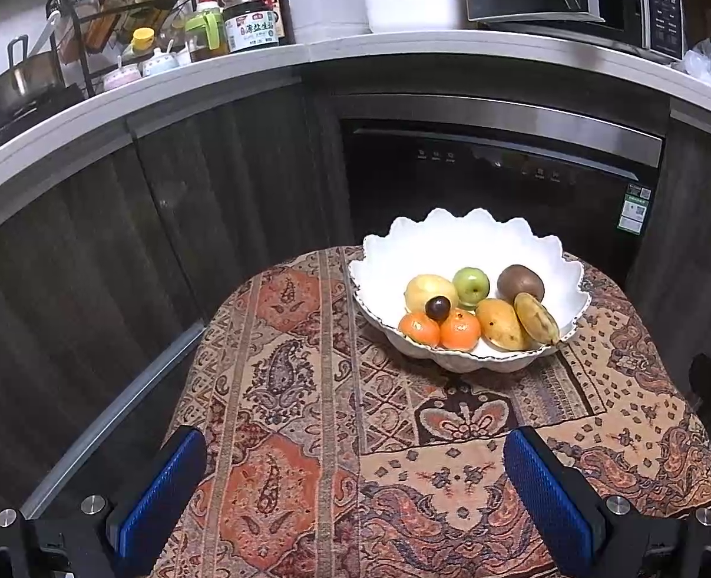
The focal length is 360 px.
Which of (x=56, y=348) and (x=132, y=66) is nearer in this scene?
(x=56, y=348)

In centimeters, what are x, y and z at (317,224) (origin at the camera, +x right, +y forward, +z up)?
(-8.4, 79.4, 14.4)

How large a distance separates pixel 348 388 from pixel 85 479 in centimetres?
45.3

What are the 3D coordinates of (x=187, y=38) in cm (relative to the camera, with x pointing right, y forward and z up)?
(-34.6, 56.5, 53.7)

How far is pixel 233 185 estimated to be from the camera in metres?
0.561

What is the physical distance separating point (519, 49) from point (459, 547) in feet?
1.988

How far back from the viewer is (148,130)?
399 mm

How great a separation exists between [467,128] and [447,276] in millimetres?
279

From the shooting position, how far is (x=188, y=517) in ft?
0.847

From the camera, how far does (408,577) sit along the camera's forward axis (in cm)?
20.9

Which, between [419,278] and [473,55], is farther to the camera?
[473,55]

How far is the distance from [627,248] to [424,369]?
452 mm

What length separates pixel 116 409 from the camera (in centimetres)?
44.3

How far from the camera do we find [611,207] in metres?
0.485

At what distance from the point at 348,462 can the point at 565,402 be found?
9.06 inches

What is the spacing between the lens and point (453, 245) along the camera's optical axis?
51.0 cm

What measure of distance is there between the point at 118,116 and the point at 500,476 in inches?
22.50

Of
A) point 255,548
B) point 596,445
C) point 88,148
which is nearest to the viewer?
point 255,548

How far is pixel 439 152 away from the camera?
2.023 feet

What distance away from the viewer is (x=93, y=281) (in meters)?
0.386

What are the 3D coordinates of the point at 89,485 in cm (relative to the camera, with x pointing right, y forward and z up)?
(-42.4, 39.4, -29.7)

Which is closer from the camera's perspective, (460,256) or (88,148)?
(88,148)

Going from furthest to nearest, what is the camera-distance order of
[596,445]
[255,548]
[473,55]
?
[473,55], [596,445], [255,548]
